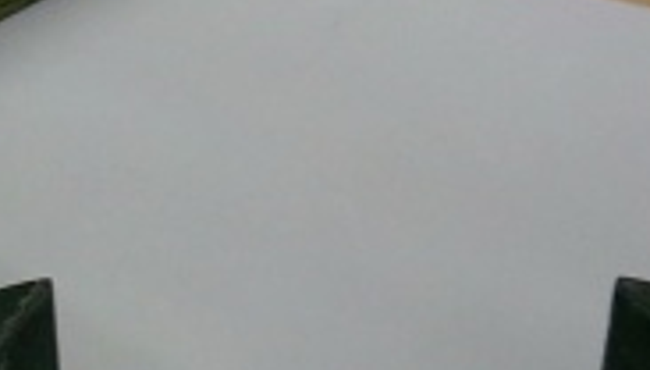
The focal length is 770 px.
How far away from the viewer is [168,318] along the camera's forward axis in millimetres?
274

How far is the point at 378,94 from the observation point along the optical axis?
38.1 cm

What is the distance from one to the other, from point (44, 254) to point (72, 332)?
4.7cm

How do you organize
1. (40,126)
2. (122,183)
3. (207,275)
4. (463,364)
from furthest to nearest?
(40,126) → (122,183) → (207,275) → (463,364)

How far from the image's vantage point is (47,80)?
1.334 ft

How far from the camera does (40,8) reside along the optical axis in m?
0.47

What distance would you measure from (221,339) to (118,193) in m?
0.10

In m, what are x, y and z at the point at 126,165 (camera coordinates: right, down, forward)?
(-0.090, -0.009, 0.347)

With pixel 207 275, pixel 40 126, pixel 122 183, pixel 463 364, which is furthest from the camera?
pixel 40 126

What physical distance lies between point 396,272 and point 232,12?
0.23 meters

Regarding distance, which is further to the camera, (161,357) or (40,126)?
(40,126)

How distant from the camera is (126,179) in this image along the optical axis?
1.109 feet

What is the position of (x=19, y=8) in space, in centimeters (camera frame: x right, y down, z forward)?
(-18.6, -10.6, 46.9)

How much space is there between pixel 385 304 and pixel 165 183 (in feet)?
0.38

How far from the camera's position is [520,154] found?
1.118 feet

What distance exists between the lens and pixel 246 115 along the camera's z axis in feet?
1.22

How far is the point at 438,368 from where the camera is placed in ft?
0.83

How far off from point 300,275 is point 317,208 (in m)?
0.04

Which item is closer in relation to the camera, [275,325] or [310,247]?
[275,325]

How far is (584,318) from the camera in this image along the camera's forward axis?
26.8 cm

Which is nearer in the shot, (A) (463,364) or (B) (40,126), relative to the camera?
(A) (463,364)

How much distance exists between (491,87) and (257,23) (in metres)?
0.14

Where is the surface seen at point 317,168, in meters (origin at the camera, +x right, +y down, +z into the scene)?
(-0.004, -0.006, 0.338)
